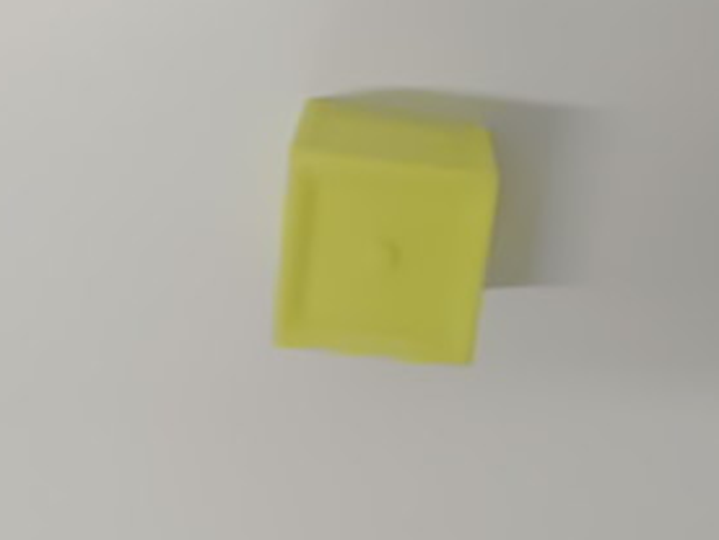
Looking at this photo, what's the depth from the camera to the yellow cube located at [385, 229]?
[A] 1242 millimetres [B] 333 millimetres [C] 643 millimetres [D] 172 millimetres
[B]
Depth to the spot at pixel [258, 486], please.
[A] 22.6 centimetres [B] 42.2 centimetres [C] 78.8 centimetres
[B]
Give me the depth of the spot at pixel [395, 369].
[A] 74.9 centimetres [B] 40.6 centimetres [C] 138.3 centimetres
[B]
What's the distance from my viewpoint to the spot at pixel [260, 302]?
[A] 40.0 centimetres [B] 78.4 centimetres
[A]
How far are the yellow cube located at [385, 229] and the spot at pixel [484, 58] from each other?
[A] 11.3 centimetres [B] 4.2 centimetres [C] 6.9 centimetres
[C]
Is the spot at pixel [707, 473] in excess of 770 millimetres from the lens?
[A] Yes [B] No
[B]
